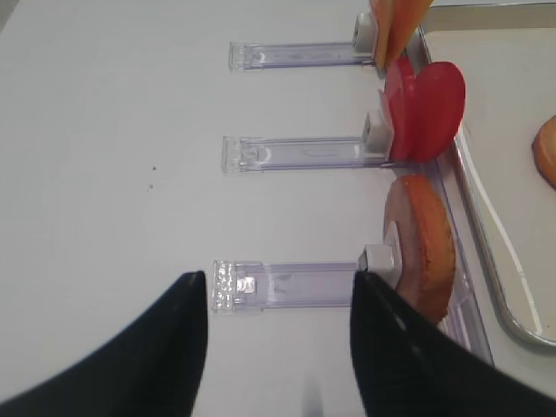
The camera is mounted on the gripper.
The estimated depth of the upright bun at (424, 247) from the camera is 0.242 m.
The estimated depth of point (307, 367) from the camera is 0.300 m.
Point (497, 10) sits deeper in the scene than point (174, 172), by 0.076 m.
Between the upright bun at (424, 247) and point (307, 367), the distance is 0.118 m.
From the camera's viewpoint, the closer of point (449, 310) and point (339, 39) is point (449, 310).
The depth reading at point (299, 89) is 0.448 m.
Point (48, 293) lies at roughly 0.337 m from the camera.
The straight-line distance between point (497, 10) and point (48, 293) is 0.510 m.
